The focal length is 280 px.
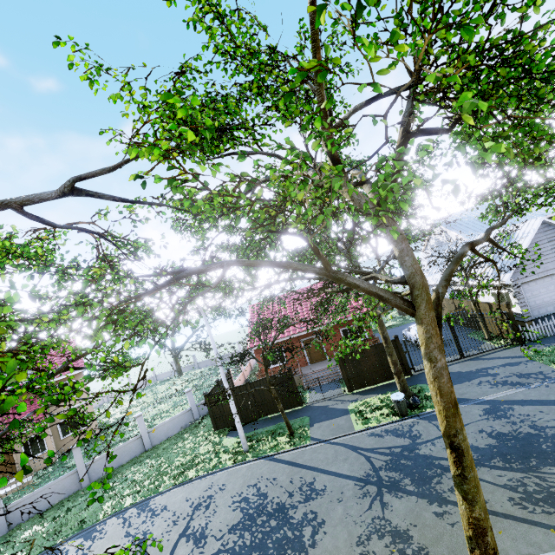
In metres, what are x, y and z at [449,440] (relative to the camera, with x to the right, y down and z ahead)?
(3.36, 3.19, 5.42)

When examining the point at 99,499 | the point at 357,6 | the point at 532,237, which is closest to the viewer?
the point at 357,6

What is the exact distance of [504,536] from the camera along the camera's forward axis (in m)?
6.99

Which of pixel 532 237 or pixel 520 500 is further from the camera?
pixel 532 237

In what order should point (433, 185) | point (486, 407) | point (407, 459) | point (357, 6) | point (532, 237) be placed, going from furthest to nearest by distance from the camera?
point (532, 237) > point (486, 407) > point (407, 459) > point (433, 185) > point (357, 6)

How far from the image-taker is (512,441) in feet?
32.1

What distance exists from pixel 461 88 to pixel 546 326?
62.2ft

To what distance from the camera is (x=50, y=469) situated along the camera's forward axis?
20.8m

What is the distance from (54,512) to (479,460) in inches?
825

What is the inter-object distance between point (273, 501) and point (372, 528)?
13.1 ft

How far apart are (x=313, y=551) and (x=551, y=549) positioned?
5.86 metres

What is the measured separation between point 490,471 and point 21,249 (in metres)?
14.9

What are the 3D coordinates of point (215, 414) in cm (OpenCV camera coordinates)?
(-412, 912, 1842)

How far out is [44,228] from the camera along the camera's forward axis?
6.88 m

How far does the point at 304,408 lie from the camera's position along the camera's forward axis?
1750cm

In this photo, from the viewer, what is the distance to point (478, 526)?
521cm

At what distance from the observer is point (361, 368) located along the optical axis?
17500 mm

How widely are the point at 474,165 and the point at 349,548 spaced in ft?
33.9

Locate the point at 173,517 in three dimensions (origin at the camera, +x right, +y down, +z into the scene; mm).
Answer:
(-4365, 10099, 11688)

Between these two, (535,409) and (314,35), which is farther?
(535,409)

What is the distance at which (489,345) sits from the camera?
58.1ft

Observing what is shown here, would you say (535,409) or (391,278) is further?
(535,409)

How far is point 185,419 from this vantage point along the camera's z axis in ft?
69.5
